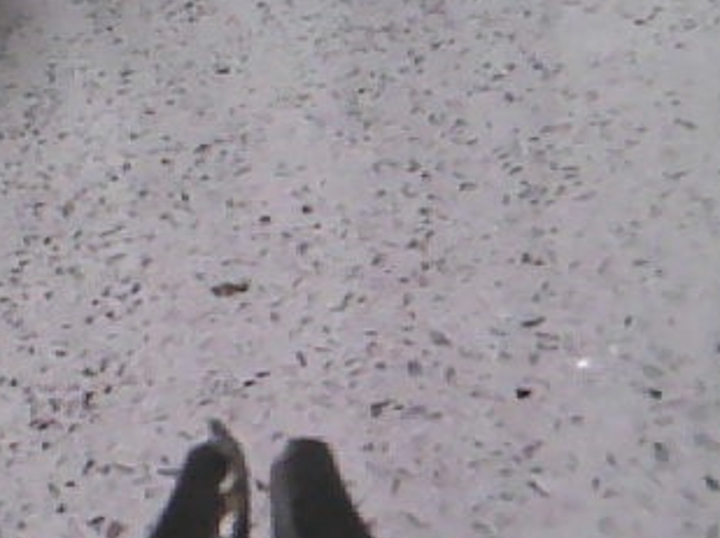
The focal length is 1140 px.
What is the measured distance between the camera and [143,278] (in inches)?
7.39

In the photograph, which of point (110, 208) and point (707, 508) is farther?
point (110, 208)

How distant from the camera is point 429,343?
0.573ft

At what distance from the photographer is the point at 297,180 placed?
0.205m

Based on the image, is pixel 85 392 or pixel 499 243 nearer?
pixel 85 392

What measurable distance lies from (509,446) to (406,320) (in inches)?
1.09

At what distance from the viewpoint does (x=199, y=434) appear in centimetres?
16.3

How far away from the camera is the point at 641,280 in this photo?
182 millimetres

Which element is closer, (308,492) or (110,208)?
(308,492)

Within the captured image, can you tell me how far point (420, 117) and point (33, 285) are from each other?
7.9 cm

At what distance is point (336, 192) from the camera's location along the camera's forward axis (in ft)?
0.662

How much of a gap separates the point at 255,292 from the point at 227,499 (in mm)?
87

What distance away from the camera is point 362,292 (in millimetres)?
183

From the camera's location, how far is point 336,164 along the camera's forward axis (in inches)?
8.18

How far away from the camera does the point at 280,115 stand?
0.721 ft

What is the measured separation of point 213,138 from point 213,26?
0.041 m

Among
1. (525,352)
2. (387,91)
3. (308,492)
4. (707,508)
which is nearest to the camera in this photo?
(308,492)

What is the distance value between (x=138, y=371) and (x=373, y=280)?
0.040 m

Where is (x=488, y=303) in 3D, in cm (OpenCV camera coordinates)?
(2.0, 0.5, 18.0)

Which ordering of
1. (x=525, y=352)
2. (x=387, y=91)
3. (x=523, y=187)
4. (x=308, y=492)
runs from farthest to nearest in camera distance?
(x=387, y=91) > (x=523, y=187) > (x=525, y=352) > (x=308, y=492)

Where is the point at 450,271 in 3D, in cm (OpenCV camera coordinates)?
(1.4, 0.0, 18.6)

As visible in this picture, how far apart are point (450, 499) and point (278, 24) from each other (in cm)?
12.7

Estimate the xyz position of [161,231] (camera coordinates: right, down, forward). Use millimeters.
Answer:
(-35, -6, 197)
